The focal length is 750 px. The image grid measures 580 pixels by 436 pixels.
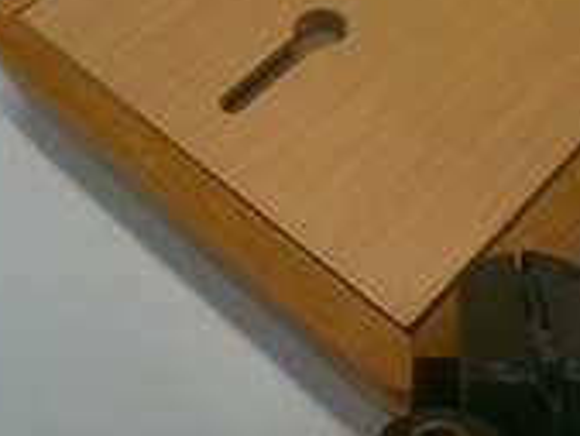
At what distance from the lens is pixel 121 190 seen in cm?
16.1

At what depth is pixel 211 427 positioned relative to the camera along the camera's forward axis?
13.0cm

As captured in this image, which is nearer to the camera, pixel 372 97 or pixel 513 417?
pixel 513 417

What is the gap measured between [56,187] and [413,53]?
0.08 metres

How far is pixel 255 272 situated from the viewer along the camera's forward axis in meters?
0.11

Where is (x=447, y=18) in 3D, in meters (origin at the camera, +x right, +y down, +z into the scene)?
(0.029, -0.037, 0.138)

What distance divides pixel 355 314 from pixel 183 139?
47 millimetres

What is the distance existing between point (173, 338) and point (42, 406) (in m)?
0.03

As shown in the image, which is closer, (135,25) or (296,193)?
(296,193)

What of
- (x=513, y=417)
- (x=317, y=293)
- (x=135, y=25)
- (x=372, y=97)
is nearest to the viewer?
(x=513, y=417)

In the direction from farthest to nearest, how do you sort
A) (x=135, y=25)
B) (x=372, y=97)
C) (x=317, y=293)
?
(x=135, y=25), (x=372, y=97), (x=317, y=293)

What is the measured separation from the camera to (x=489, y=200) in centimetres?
11.0

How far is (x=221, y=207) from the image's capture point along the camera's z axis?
0.12 meters

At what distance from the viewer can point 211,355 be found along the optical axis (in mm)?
137

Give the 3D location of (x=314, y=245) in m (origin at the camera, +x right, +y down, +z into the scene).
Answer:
(0.004, 0.004, 0.111)

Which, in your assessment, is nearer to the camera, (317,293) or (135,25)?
(317,293)

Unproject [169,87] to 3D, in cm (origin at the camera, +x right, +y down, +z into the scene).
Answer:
(-2.0, -2.3, 14.1)

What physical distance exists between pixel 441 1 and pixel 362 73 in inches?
0.96

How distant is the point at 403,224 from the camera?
0.11 m

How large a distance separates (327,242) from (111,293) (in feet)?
0.18

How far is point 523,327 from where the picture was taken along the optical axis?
0.266 ft

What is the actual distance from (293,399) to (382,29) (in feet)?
0.23

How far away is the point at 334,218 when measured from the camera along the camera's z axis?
0.11 m
